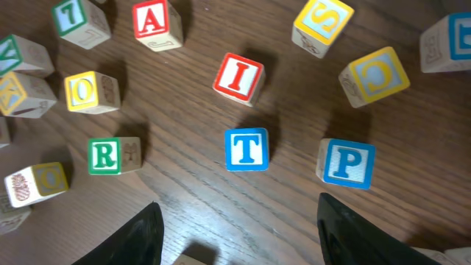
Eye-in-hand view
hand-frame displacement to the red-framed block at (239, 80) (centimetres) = right 0.4 / up 3.2 / forward 10.1
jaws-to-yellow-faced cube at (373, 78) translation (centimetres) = right 9.2 / up 3.8 / forward 8.6
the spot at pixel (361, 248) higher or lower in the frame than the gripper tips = lower
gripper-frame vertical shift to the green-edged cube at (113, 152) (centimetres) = down 2.3
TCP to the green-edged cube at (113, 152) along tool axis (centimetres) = 9.4
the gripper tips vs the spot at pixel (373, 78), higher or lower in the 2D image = lower
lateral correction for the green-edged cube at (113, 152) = left
